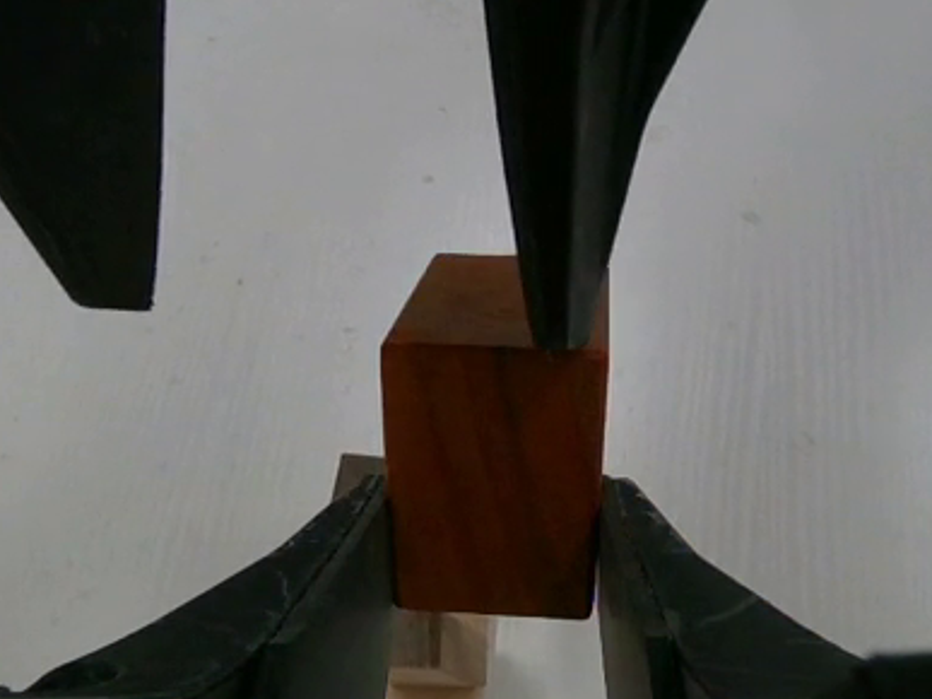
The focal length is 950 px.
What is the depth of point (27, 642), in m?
0.321
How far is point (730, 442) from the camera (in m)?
0.310
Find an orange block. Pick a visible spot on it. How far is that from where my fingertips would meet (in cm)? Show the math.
Where the fingertips would meet: at (492, 499), depth ≈ 14.9 cm
Orange block: at (492, 420), depth ≈ 12.4 cm
Forward = object depth - fingertip depth = 12.4 - 14.9 = -2.5 cm
Right of the fingertips ≈ 0.1 cm
Down from the fingertips ≈ -1.3 cm
Straight-line distance = √(forward² + right² + down²) = √((-2.5)² + 0.1² + (-1.3)²) = 2.8 cm
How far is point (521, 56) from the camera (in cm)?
8.6
